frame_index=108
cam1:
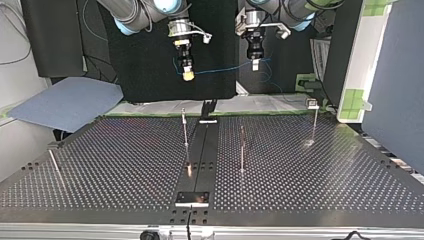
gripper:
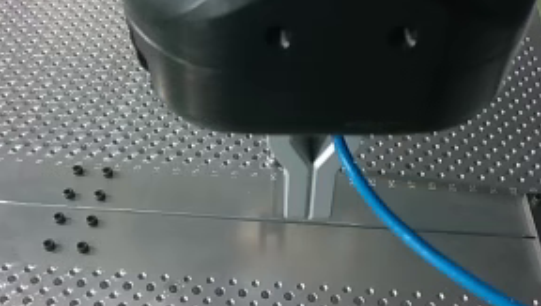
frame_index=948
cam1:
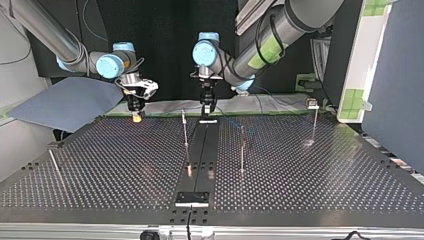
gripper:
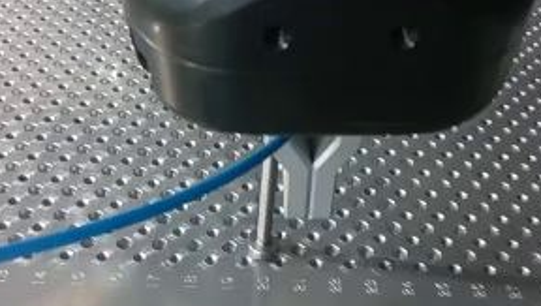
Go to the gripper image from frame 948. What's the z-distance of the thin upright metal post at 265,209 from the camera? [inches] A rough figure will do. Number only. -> 12
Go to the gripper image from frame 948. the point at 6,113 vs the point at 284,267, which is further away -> point at 6,113
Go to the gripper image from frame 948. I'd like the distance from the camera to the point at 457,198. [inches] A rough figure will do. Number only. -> 15
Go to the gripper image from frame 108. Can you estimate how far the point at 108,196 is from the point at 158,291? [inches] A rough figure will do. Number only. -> 5
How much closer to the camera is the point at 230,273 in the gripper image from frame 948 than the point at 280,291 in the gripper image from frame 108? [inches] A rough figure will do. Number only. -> 7
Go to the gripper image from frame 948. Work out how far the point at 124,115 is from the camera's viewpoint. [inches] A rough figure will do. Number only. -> 16
